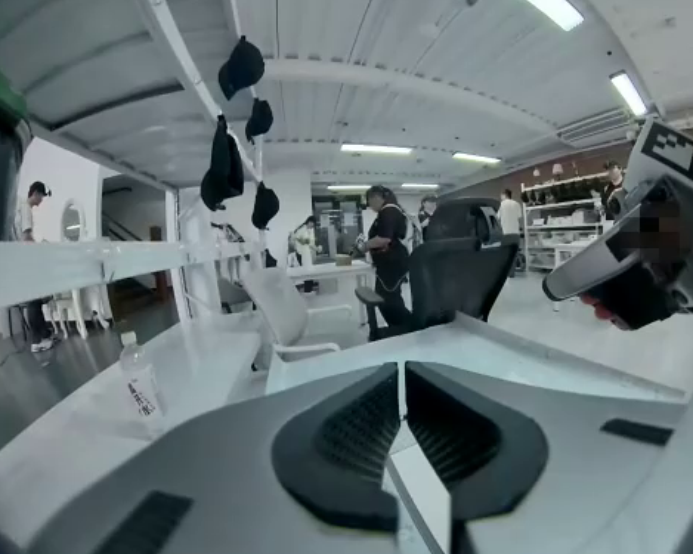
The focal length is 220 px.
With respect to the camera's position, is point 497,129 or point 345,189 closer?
point 497,129

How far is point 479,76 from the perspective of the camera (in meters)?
1.688

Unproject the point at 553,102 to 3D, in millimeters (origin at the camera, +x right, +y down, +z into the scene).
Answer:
(2879, -2515, 1734)

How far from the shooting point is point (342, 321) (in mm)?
1515

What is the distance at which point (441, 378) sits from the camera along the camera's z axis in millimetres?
90

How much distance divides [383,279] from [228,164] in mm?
1540

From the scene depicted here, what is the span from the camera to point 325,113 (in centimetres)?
278.7

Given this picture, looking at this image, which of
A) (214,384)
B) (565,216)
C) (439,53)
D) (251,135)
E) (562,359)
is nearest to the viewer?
(562,359)

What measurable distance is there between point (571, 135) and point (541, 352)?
4708 millimetres

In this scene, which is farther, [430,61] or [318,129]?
[318,129]

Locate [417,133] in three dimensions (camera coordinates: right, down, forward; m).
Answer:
(1.197, -2.602, 3.383)

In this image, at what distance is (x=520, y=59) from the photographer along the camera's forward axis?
122.9 cm

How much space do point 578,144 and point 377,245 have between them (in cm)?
444.6

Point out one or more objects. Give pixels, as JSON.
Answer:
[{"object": "water bottle", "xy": [142, 384]}]

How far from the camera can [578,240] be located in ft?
8.503

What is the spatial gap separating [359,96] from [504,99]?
2.087m

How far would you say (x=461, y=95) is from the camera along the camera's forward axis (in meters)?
2.011

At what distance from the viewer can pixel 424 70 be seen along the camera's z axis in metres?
1.783
